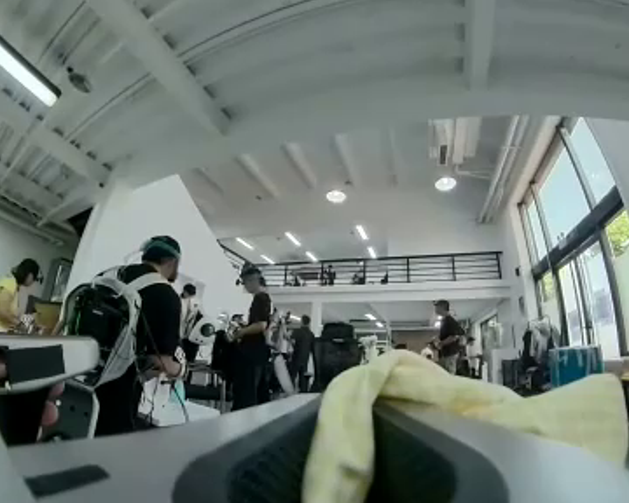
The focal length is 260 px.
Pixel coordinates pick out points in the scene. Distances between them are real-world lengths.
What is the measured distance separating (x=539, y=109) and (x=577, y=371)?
239.2 cm

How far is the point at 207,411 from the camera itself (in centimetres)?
134.4

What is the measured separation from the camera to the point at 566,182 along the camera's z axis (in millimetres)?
3274

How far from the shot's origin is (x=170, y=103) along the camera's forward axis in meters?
1.958

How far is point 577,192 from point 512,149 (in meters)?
1.639

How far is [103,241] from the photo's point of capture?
98.80 inches

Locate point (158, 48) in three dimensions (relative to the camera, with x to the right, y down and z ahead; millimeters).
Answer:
(-1061, -1334, 1409)

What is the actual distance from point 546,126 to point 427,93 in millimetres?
3829

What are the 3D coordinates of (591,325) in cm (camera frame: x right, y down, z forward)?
(424.7, 112.2, 268.8)

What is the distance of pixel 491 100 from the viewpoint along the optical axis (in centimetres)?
133.7

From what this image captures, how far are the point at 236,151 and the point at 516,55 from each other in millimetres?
2177

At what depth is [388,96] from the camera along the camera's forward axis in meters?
1.594

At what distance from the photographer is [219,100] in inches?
76.63

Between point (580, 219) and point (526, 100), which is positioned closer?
point (526, 100)

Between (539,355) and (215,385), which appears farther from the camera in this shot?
(539,355)

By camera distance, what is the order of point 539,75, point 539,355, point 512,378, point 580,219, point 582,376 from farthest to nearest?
1. point 512,378
2. point 539,355
3. point 580,219
4. point 582,376
5. point 539,75

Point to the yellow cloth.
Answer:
(526, 413)

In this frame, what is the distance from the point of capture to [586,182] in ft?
8.805
